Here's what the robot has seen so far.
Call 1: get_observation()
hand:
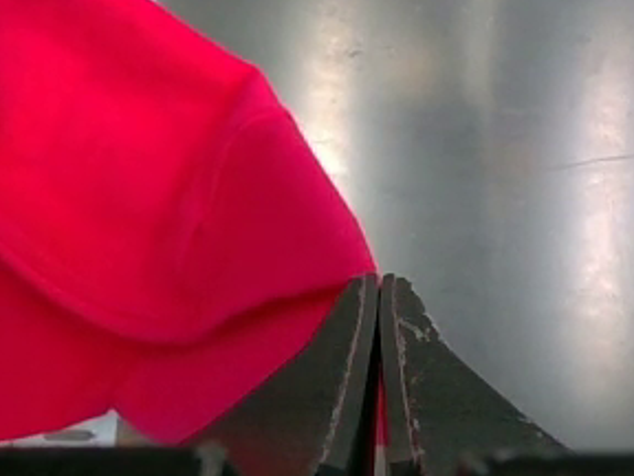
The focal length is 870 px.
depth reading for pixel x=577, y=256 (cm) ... 42.0
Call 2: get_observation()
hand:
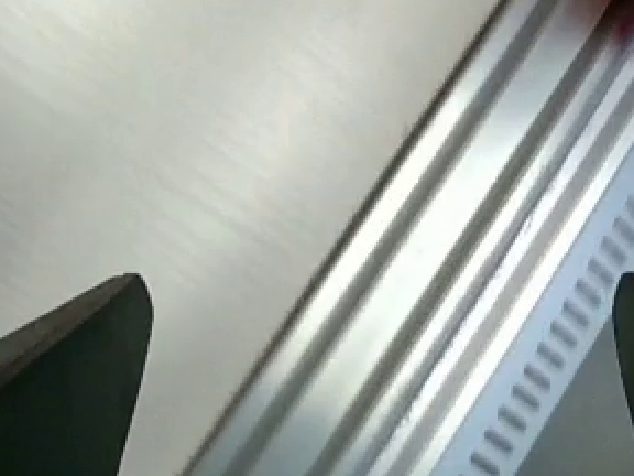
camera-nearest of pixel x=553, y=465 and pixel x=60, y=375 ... pixel x=60, y=375
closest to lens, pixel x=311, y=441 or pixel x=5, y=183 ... pixel x=5, y=183
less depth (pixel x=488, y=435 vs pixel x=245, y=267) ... pixel x=245, y=267
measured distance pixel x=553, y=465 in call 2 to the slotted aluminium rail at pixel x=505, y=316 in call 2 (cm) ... 7.5
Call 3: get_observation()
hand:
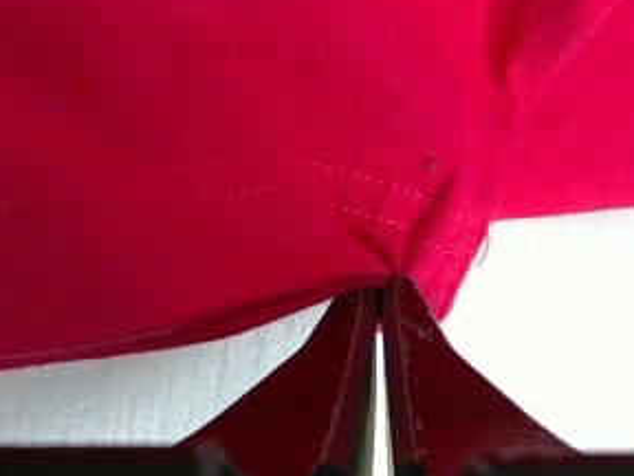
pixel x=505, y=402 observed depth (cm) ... 9.1
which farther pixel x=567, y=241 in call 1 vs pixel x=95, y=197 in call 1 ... pixel x=567, y=241 in call 1
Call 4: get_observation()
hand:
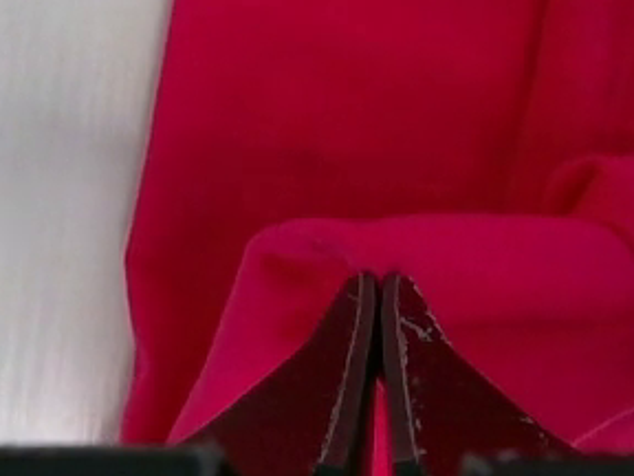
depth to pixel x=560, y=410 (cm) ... 19.5
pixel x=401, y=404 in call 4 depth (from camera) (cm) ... 9.1
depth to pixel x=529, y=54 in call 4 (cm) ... 24.6
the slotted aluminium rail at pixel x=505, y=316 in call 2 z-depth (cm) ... 34.8
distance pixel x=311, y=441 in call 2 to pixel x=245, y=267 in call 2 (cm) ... 7.1
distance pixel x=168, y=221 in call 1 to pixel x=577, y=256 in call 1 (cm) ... 19.2
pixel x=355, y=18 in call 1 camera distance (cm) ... 40.3
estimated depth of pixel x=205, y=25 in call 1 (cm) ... 38.9
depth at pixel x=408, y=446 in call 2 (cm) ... 34.0
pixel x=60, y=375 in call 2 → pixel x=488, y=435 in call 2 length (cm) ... 26.7
